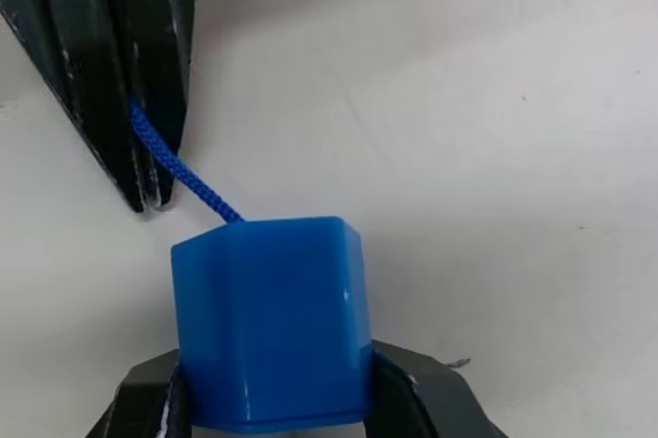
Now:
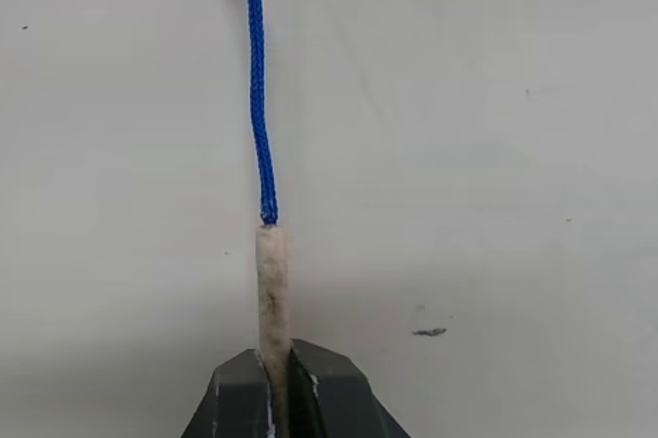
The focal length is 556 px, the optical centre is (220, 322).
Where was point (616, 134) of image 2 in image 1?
[621, 131]
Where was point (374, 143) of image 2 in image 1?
[372, 176]
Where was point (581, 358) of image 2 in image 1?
[610, 370]
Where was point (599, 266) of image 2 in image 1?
[618, 272]
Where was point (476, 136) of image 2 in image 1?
[476, 154]
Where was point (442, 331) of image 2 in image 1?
[466, 361]
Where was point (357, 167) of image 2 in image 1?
[358, 204]
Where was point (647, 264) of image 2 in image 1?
out of view
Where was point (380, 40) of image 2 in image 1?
[364, 65]
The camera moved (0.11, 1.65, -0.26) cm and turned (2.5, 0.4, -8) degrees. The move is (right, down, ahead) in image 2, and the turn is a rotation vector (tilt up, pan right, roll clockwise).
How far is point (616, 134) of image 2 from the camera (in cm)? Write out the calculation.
Same point in image 1: (621, 131)
Lens distortion: too large to triangulate
Estimated depth ≈ 10.8 cm
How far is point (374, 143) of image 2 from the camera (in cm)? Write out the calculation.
Same point in image 1: (372, 176)
Lens distortion: small
With the camera's turn undone = (372, 176) rotated by (-2.5, -0.4, 8) degrees = (383, 224)
Disparity in y = 224 − 143 = 81 px
Pixels from centre = 224 − 322 = -98 px
Depth = (focal length × move down − pixels from centre × move ahead) ÷ disparity = (556 × 1.65 − (-98) × (-0.26)) ÷ 81 = (917.4 − 25.48) ÷ 81 = 891.92 ÷ 81 = 11.0 cm
